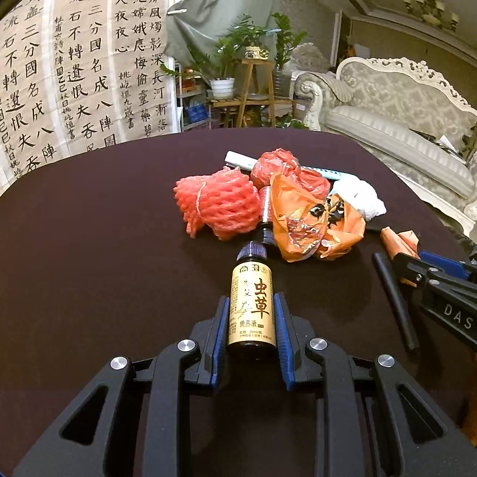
Q: Does the white tissue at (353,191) sit sideways between the small brown bottle at (251,323) and the image's left edge?
A: No.
Q: If the small brown bottle at (251,323) and the white tissue swapped places, would the small brown bottle at (251,323) look bigger to the camera afterward?
A: No.
Q: Pulled directly away from the camera, would the small brown bottle at (251,323) lead the way ahead of the white tissue?
A: No.
Q: If the white tissue were shoved straight away from the small brown bottle at (251,323), which way would it slide in the camera's view, left or right?
A: Right.
